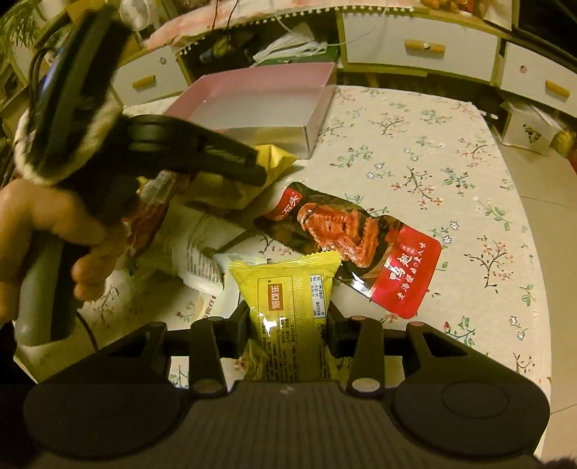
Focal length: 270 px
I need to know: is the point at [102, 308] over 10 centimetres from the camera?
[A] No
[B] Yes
[B]
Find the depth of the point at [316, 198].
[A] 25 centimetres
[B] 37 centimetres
[A]
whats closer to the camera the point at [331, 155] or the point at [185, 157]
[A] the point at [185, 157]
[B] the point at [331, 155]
[A]
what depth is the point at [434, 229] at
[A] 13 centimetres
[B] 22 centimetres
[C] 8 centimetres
[B]
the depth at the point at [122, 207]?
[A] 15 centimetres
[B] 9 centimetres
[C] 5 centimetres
[A]
